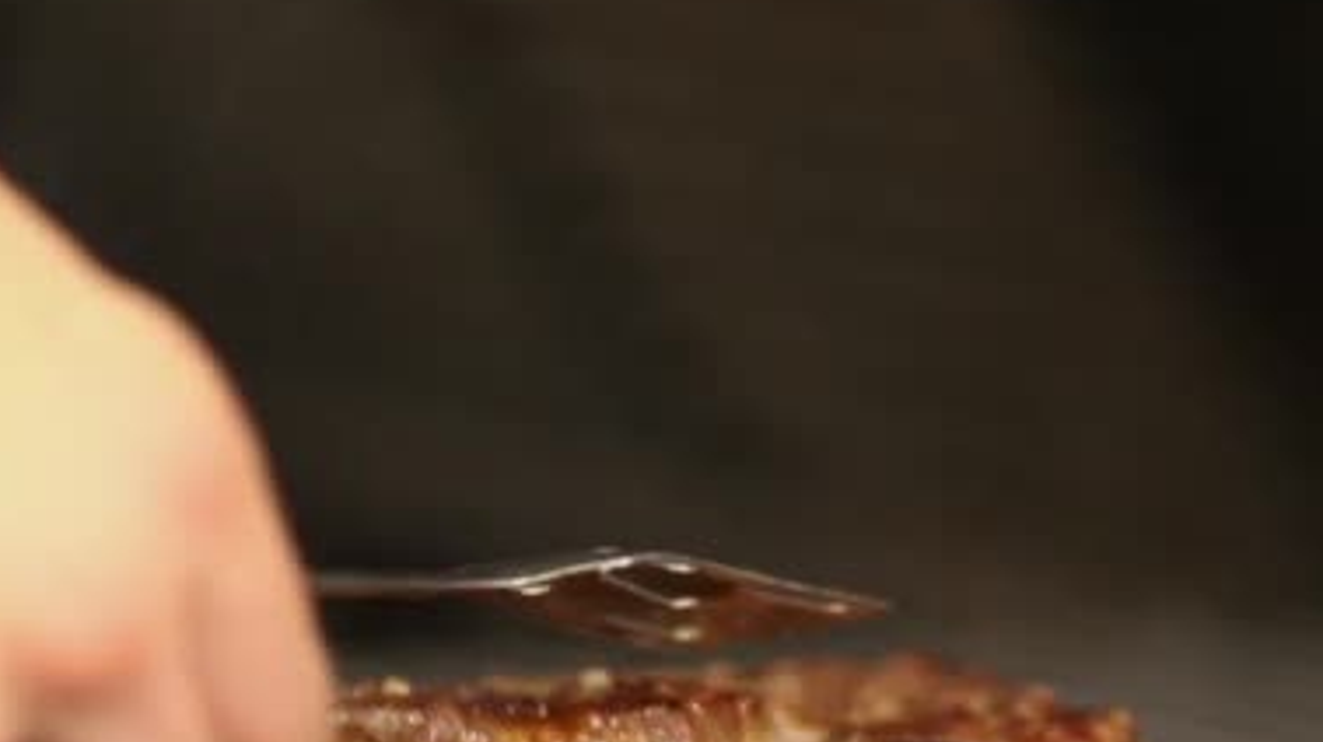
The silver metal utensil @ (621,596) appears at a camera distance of 76 centimeters.
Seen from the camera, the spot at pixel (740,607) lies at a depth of 76 centimeters.
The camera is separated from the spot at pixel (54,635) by 59 centimeters.
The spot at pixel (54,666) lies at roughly 59 centimeters from the camera.
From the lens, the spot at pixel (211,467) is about 60 centimeters away.
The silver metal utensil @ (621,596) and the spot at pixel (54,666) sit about 19 centimeters from each other.
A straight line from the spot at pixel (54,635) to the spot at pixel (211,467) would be 3 centimeters long.
